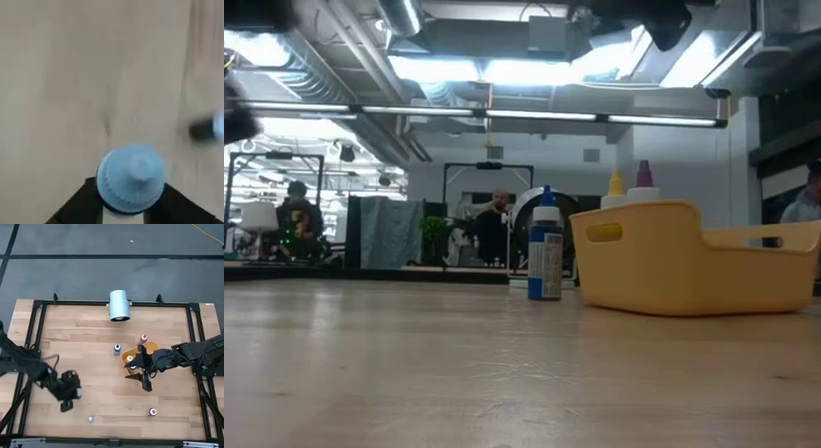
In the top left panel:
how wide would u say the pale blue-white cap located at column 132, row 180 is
1.8 cm
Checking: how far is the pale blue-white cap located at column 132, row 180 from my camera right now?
7.7 cm
